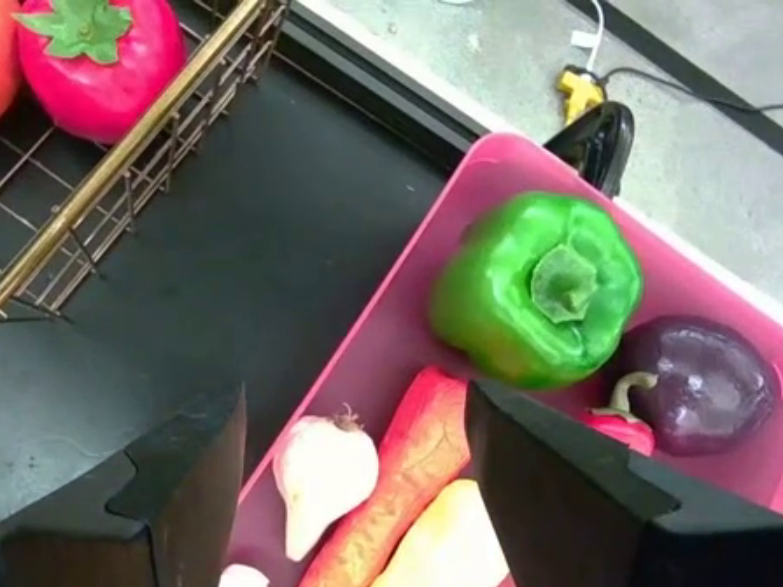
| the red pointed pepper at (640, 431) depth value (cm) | 23.1 |
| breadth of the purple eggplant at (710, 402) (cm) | 5.5 |
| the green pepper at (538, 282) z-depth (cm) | 21.5 |
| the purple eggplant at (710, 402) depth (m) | 0.235 |
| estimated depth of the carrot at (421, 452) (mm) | 238 |
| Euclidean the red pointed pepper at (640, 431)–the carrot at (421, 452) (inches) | 3.5 |
